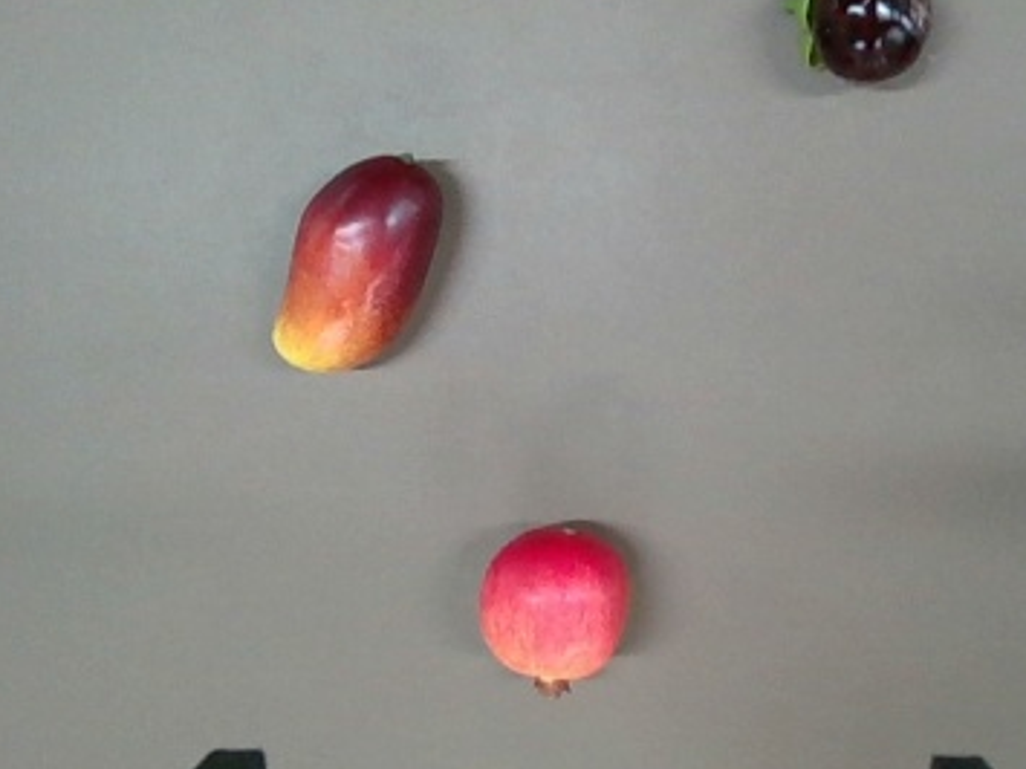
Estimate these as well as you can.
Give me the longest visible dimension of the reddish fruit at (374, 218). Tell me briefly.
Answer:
Measured along its longest side, the reddish fruit at (374, 218) is about 11.0 centimetres.
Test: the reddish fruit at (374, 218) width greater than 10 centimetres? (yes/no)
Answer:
No
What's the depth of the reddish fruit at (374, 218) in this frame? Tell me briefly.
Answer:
The reddish fruit at (374, 218) is at a depth of 54.5 centimetres.
